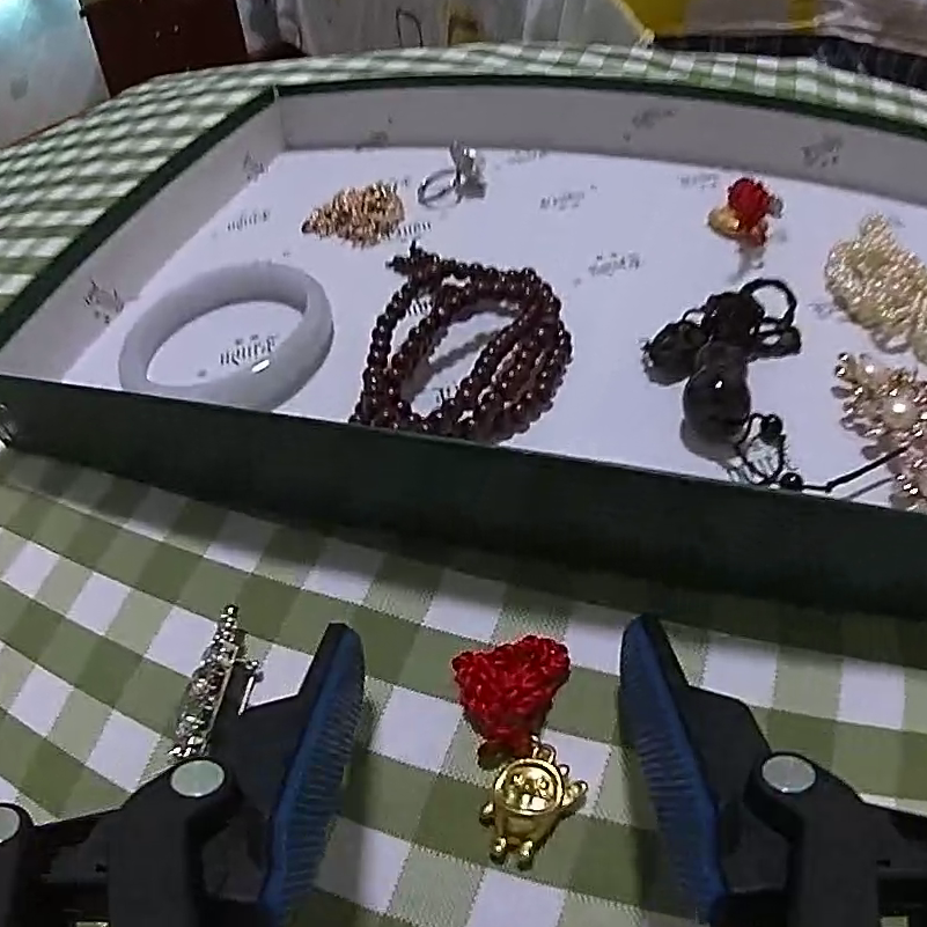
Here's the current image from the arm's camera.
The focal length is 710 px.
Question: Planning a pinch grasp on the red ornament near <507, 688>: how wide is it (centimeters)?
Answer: 1.8cm

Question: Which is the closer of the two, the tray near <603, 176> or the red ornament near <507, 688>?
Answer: the red ornament

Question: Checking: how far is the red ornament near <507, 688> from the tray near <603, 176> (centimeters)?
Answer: 21.4cm

